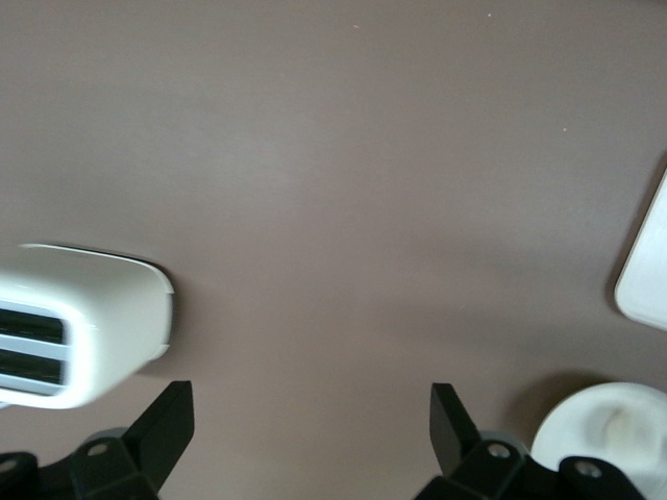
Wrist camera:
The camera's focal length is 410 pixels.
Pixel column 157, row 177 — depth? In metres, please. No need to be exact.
0.52 m, roughly.
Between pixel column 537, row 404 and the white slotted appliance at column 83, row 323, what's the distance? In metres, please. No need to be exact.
approx 0.54 m
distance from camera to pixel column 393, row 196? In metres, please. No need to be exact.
The camera is 0.50 m from pixel column 393, row 196.
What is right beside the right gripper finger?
A round white object is right beside the right gripper finger.
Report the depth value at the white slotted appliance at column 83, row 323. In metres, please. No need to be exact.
The camera is 0.38 m from the white slotted appliance at column 83, row 323.
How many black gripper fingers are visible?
Two
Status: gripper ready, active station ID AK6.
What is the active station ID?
AK6
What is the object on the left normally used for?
It looks like a toaster, which is used for toasting bread.
